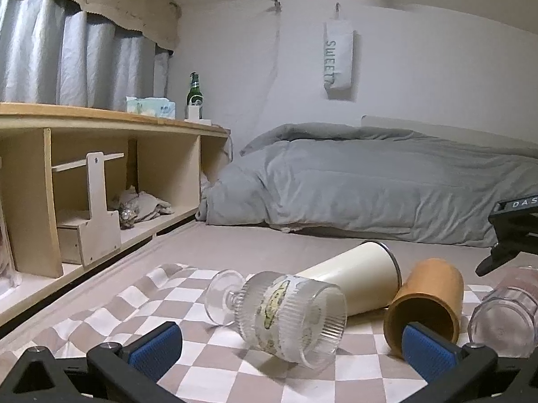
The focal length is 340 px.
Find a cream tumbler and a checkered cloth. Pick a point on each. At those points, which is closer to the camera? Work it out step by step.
Cream tumbler: pixel (356, 278), depth ≈ 34.2 cm
Checkered cloth: pixel (221, 372), depth ≈ 26.5 cm
Compare the depths: 26.5 < 34.2
Closer to the camera: checkered cloth
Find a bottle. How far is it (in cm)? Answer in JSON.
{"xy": [193, 91], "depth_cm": 128.7}
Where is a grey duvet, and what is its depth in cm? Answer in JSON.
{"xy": [383, 180], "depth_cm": 102.3}
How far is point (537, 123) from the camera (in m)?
1.215
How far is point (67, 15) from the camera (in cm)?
63.7
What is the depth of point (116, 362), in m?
0.083
